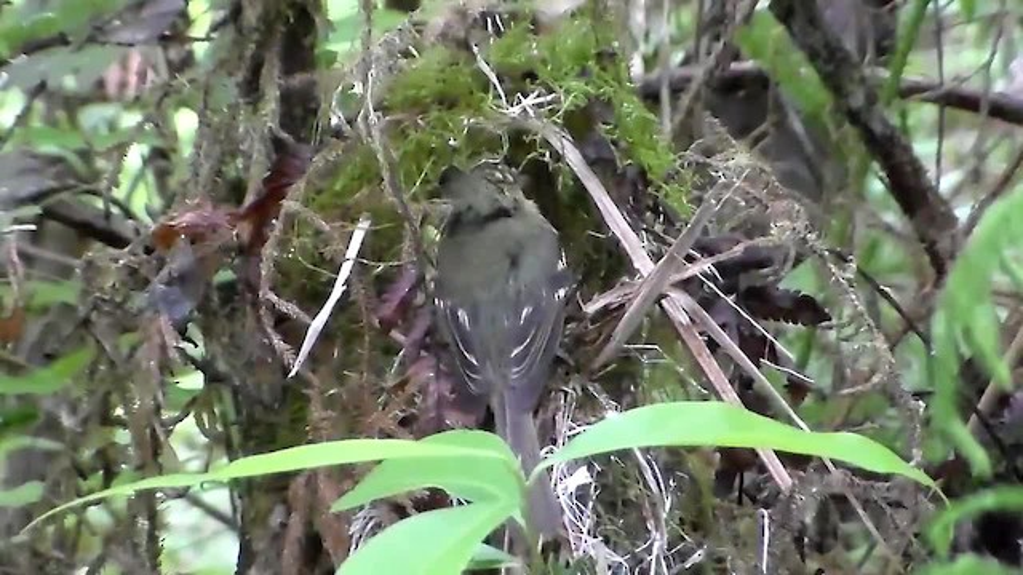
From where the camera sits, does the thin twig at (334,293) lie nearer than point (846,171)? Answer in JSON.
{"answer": true}
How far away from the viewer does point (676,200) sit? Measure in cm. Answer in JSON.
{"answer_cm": 69.1}
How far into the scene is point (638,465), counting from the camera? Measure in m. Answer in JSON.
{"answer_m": 0.630}
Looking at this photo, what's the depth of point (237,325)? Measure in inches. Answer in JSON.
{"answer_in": 27.6}
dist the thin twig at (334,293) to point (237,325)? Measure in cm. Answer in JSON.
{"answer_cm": 6.9}
